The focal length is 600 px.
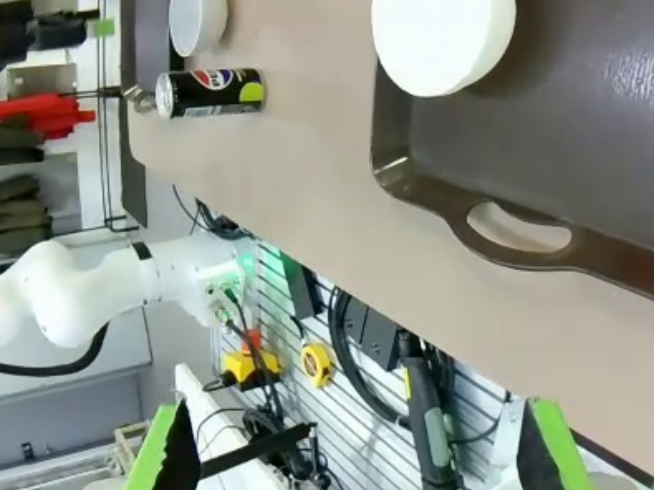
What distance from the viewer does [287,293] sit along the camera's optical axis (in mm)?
1008

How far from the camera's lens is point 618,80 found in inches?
12.29

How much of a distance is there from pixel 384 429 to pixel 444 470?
6.77 inches

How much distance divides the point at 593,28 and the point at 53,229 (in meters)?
4.622

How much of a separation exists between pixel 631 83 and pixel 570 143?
0.058 m

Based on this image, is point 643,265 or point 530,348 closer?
point 643,265

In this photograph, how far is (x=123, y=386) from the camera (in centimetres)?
506.9

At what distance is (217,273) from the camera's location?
3.588 feet

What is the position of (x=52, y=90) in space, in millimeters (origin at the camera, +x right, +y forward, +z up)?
(-1974, 3901, 1109)

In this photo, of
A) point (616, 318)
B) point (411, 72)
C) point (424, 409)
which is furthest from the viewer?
point (424, 409)

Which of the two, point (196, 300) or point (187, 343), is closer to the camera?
point (196, 300)

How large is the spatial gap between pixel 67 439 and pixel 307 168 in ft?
17.130

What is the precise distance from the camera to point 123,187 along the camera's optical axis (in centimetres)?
452.3

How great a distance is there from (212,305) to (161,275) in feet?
0.377

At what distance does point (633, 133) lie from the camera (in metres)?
0.312

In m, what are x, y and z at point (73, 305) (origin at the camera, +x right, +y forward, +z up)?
(-0.424, 0.939, -0.100)

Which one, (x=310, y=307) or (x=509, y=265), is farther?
(x=310, y=307)

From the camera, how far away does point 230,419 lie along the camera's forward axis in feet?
3.977

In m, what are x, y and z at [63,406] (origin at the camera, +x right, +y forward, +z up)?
(-2.330, 4.822, -1.418)

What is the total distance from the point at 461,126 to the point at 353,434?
2.046 feet

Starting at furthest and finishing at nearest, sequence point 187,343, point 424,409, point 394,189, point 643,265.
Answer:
point 187,343 > point 424,409 > point 394,189 > point 643,265

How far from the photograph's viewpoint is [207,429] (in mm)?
1244

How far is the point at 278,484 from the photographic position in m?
1.066
